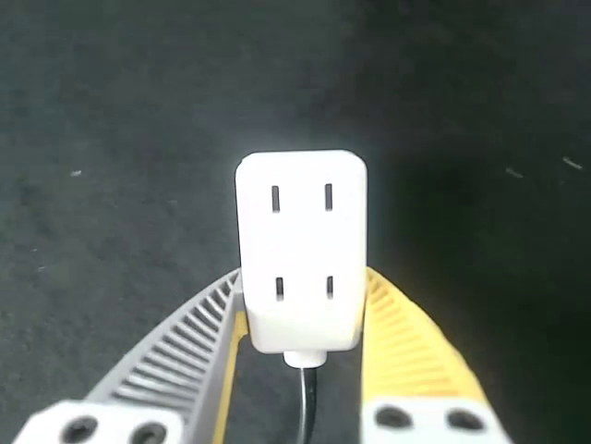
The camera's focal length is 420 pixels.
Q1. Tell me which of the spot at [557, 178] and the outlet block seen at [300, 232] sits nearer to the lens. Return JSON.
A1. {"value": "outlet block seen at [300, 232]"}

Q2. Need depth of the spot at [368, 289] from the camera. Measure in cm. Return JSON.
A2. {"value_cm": 11.5}

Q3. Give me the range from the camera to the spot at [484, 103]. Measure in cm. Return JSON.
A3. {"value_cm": 14.1}

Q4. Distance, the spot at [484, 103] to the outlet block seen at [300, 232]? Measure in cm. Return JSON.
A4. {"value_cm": 8.4}

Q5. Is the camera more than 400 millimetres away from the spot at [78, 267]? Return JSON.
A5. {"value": false}

